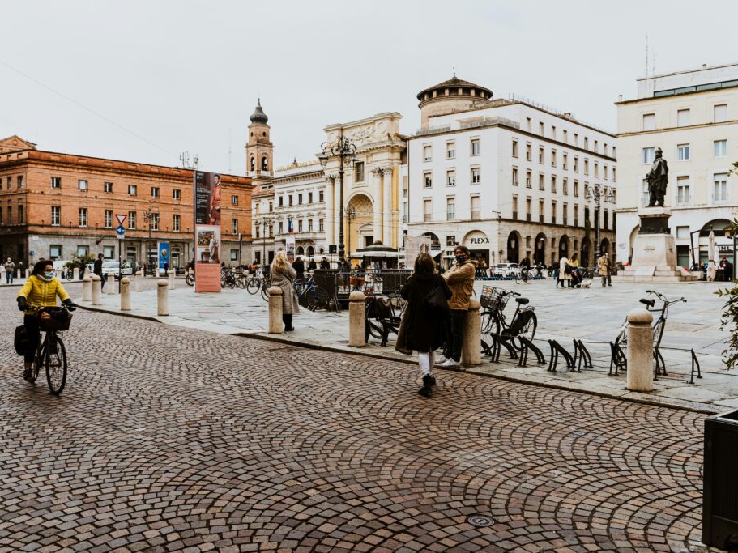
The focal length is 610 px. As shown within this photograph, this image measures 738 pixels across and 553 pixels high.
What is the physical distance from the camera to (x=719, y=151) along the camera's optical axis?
51011 mm

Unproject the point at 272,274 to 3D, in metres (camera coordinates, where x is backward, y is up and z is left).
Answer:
(-13.85, 0.04, 2.19)

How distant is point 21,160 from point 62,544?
6659 cm

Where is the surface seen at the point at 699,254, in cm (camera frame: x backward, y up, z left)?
(-5052, 178, -2681)

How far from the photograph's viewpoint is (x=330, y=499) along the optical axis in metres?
4.09

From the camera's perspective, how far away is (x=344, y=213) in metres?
76.4

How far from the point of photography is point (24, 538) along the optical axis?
11.4 feet

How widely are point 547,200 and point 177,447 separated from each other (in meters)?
67.1

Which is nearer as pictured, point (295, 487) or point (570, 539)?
point (570, 539)

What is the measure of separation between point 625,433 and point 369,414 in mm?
2456

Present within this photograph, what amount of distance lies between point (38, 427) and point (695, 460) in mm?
5751

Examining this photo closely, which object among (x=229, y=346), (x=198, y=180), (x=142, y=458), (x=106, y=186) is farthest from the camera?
(x=106, y=186)

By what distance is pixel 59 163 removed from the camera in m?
61.4

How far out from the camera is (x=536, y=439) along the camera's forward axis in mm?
5549

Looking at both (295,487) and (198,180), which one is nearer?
(295,487)

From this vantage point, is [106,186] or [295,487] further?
[106,186]

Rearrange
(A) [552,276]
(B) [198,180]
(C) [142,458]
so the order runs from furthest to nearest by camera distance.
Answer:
(A) [552,276]
(B) [198,180]
(C) [142,458]

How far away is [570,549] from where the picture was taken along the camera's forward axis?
3.45 metres

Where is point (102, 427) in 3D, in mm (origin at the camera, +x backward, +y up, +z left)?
(-5718, -1427, 2511)

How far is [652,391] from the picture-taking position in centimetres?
734

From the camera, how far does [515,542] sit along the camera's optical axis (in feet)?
11.5

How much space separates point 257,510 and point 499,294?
7412 mm

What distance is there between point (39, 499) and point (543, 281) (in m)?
42.0
